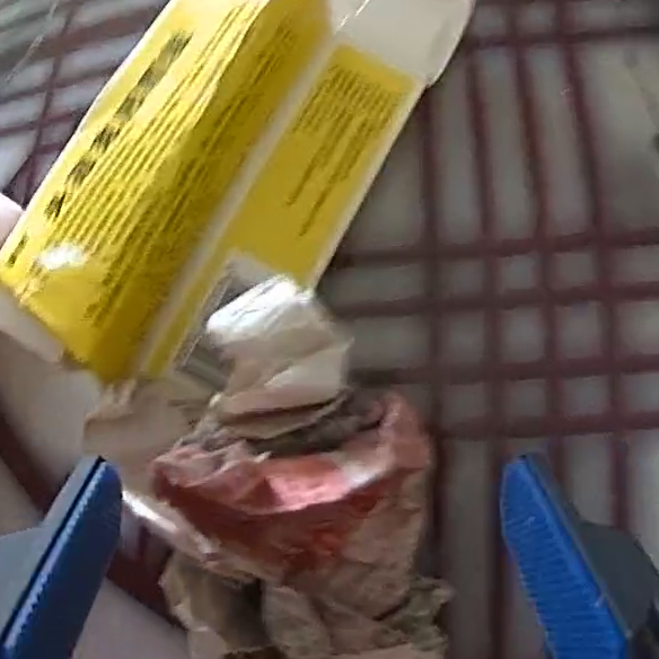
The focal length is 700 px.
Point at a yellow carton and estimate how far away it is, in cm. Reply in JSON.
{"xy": [227, 157], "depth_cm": 16.1}
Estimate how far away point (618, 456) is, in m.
0.15
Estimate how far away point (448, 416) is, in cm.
16.3
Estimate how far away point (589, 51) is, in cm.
18.1
